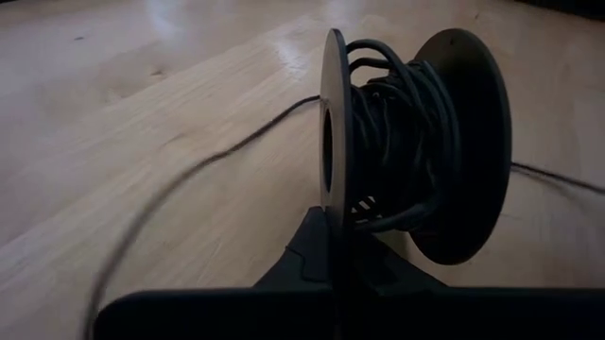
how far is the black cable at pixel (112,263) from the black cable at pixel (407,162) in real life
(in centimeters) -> 9.9 centimeters
